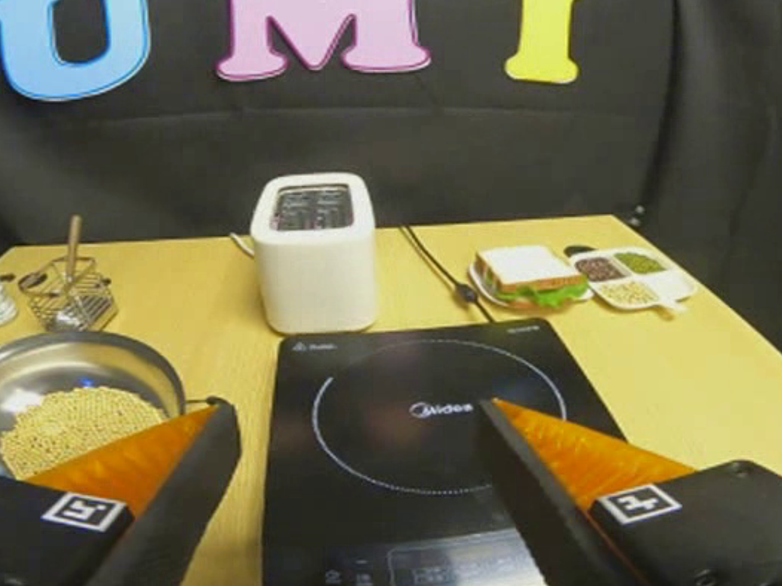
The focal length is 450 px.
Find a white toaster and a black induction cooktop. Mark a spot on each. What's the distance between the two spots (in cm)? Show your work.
White toaster: pixel (312, 222), depth ≈ 47.5 cm
Black induction cooktop: pixel (385, 519), depth ≈ 24.8 cm
Gap across the image ≈ 24.7 cm
Depth gap = 47.5 - 24.8 = 22.7 cm
Straight-line distance = sqrt(gap across the image^2 + depth gap^2) = sqrt(24.7^2 + 22.7^2) = 33.5 cm
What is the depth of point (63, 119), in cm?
73.6
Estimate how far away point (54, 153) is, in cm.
77.4
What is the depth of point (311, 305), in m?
0.478
